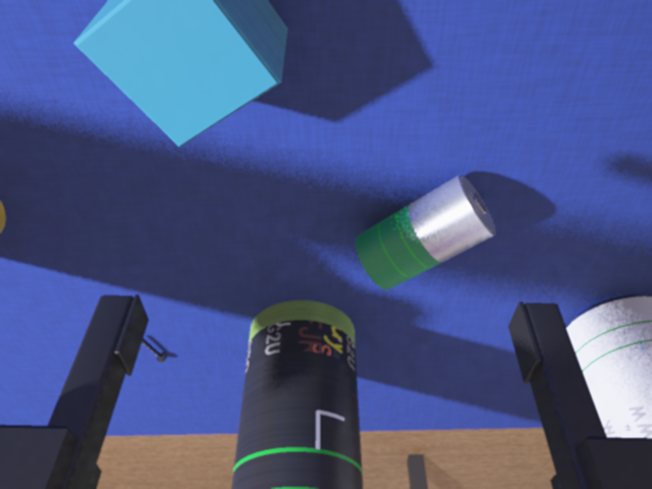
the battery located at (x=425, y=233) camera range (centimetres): 23.7
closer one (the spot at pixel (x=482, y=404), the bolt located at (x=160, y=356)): bolt located at (x=160, y=356)
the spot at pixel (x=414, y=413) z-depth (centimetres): 42.2
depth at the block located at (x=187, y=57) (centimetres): 15.9
